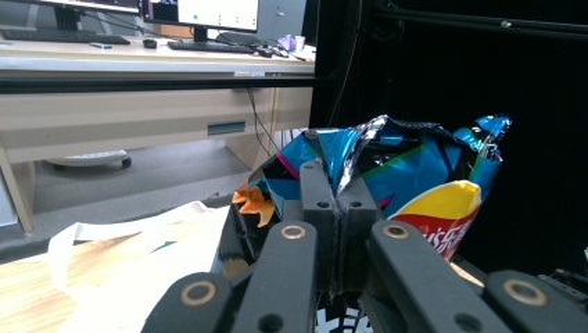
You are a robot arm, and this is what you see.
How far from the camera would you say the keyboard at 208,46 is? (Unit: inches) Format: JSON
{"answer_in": 60.6}

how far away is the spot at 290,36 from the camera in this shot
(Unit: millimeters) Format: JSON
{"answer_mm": 1983}

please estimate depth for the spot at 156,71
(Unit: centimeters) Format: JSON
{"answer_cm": 123.3}

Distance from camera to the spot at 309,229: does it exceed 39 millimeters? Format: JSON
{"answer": true}

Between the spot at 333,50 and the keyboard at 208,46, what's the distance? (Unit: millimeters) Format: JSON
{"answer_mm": 646}

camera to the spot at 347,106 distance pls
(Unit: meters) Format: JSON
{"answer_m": 1.508}

